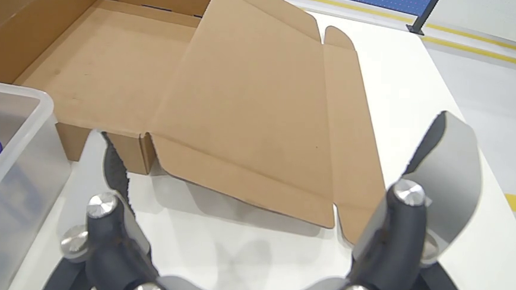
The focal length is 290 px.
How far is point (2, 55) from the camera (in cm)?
31.8
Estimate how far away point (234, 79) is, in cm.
33.8
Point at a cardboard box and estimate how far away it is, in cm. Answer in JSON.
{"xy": [256, 111], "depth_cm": 32.6}
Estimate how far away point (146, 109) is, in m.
0.35
